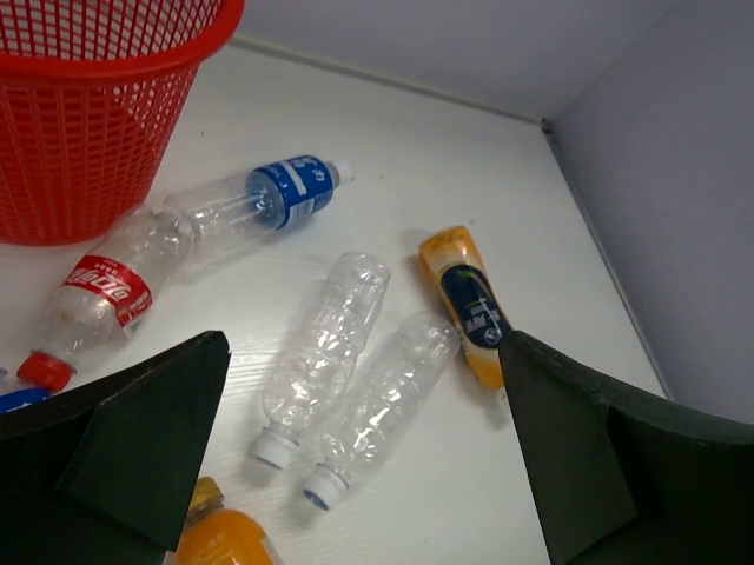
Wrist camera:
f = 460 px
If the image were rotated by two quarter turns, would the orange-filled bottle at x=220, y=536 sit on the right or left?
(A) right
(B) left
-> A
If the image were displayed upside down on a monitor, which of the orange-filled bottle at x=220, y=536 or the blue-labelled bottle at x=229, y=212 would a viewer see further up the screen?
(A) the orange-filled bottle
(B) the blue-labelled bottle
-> A
